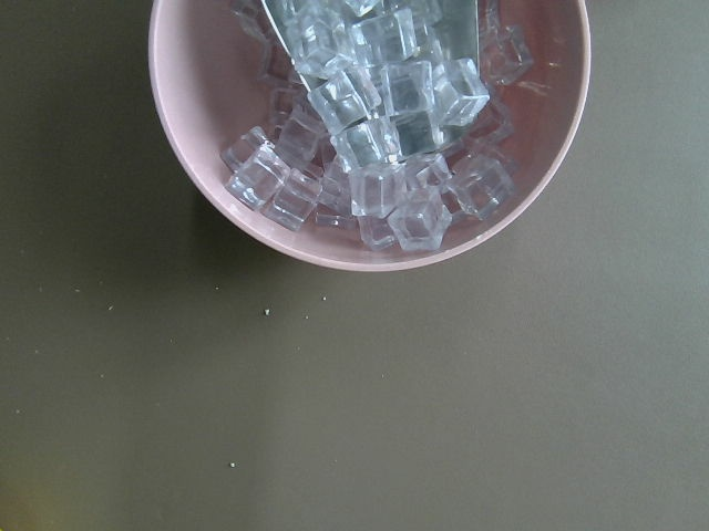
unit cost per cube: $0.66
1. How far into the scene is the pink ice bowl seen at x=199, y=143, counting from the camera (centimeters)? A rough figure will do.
25 cm
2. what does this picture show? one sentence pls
It's a top-down view of a round pink bowl of clear cubes on a dull grey-brown surface, partly cut off by the top edge.
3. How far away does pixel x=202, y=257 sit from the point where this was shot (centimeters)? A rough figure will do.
32 cm
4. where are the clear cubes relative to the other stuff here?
The clear cubes are in the bowl, some of them resting on a shiny metallic piece.
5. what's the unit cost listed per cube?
It's listed at $0.66 per cube.
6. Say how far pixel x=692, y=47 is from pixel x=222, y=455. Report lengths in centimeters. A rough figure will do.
40 cm
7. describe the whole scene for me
A pink bowl full of clear, ice-like cubes sits at the top of the view, with a shiny metallic piece among the cubes. The surface around it is a plain grey-brown with a few small pale specks scattered on it. The rest of the surface is mostly empty.
